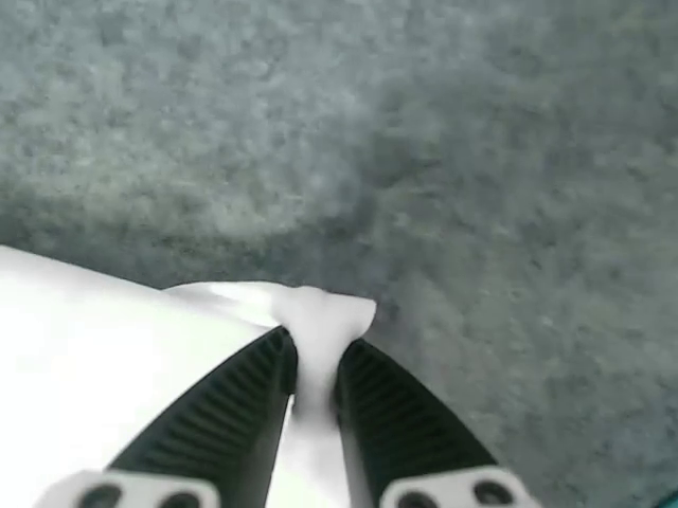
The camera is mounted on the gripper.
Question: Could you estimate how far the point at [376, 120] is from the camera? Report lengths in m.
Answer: 0.122 metres.

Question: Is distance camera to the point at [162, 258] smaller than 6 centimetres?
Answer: No.

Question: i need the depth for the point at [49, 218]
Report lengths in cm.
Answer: 13.3 centimetres.

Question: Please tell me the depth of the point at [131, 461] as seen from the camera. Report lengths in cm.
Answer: 7.9 centimetres.

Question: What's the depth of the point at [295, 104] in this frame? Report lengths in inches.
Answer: 4.8 inches.

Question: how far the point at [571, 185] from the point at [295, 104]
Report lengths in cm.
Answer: 7.6 centimetres.

